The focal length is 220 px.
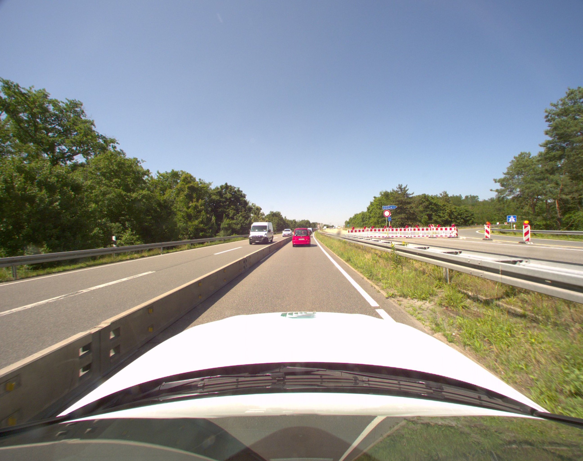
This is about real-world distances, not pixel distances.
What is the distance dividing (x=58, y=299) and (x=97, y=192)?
17728 millimetres

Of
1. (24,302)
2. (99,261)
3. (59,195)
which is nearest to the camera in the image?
(24,302)

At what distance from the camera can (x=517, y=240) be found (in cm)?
1694

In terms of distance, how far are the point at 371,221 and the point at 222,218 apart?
4115 centimetres

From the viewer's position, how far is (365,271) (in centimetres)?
694

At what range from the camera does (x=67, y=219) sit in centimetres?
1204

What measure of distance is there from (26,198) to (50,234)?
2.09m

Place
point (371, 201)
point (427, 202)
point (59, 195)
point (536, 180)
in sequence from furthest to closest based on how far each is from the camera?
point (371, 201) > point (427, 202) > point (536, 180) > point (59, 195)

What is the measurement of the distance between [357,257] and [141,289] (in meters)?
7.85

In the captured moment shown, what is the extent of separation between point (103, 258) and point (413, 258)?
14256 millimetres

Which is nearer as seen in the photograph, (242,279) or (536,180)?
(242,279)

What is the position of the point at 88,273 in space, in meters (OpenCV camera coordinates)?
(-7.91, 1.67, 8.32)

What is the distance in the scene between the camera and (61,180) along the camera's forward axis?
12.8m

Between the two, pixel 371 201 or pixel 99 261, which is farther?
pixel 371 201

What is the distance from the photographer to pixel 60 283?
6.80 metres

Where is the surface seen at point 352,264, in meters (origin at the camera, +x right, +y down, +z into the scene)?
(2.27, 1.38, 8.74)

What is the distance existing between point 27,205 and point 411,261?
1815 cm

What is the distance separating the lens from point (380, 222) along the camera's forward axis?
59236mm

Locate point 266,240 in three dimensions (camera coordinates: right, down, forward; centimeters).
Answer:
(-325, 119, 2429)

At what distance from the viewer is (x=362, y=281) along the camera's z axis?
6363 mm

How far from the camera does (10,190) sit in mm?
10616

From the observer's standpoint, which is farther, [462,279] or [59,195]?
[59,195]

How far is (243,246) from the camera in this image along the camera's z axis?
70.2ft
